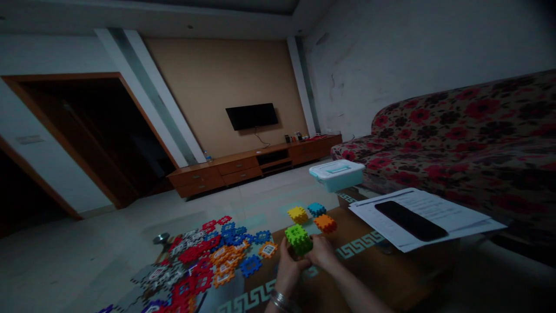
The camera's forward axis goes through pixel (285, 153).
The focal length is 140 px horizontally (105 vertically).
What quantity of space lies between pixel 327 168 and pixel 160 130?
2169mm

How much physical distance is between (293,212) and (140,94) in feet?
7.49

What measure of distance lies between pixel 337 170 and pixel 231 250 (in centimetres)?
58.2

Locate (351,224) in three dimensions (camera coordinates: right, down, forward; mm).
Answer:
(364, 513, 754)

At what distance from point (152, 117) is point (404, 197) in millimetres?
2541

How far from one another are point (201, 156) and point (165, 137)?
1.729 feet

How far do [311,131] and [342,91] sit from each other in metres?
1.02

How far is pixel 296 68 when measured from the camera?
85.41 inches

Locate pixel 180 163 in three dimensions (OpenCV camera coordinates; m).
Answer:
(-1.606, 0.191, 2.109)

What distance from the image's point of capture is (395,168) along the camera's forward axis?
91.2 centimetres

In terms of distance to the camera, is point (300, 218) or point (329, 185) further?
point (329, 185)

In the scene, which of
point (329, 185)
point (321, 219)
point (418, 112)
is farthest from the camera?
point (418, 112)

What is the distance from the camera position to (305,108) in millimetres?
2525

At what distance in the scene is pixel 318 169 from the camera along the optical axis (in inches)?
29.13

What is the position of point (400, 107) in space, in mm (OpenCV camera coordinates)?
(1099, -587, 1305)

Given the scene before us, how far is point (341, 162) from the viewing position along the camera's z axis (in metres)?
0.77

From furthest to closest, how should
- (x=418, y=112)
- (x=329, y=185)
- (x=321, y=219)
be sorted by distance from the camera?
1. (x=418, y=112)
2. (x=329, y=185)
3. (x=321, y=219)

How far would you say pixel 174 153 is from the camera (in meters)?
1.97

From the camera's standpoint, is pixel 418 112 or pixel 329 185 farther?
pixel 418 112

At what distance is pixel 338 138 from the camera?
253.8cm

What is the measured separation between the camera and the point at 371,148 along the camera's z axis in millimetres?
1286

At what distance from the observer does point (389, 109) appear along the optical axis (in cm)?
140.4
